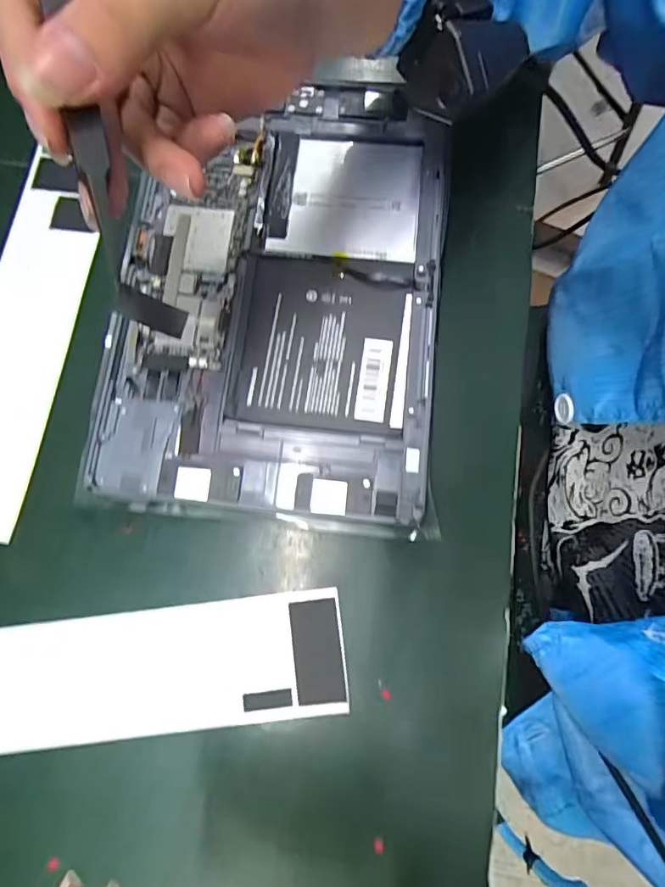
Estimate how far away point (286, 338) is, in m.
0.263
